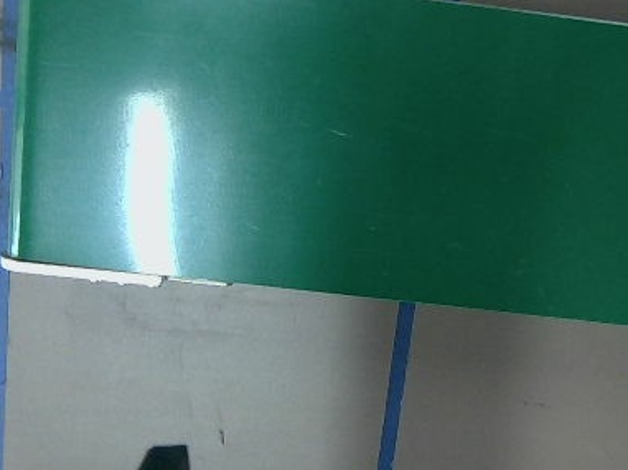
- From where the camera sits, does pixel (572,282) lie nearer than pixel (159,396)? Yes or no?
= Yes
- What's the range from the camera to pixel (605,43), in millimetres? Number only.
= 359
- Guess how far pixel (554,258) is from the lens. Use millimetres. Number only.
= 384
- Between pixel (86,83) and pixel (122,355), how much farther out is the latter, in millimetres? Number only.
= 106
